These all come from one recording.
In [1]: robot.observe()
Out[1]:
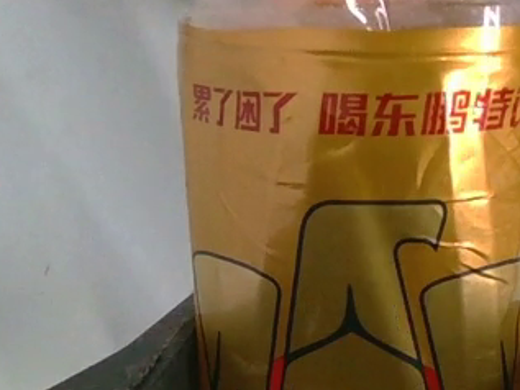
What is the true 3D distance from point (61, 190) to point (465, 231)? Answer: 19.3 centimeters
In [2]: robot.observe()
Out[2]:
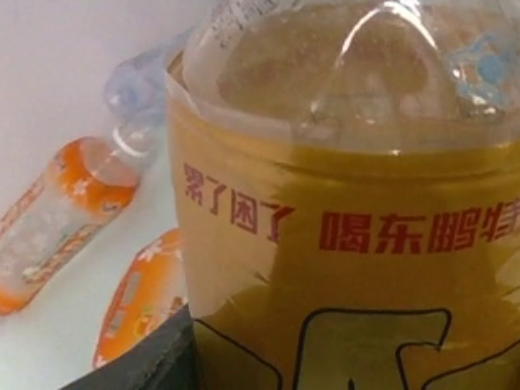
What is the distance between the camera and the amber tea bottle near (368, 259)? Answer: 8.7 centimeters
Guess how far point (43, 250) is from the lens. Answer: 61.0 centimeters
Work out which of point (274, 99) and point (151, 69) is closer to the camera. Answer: Point (274, 99)
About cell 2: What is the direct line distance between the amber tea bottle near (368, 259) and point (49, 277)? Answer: 58.4 centimeters
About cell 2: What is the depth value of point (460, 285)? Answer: 8.9 centimeters
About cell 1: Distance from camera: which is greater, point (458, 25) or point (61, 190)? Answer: Point (61, 190)
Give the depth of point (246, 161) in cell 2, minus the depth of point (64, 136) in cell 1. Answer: -18.1 centimeters
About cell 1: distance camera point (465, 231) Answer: 9.7 centimeters
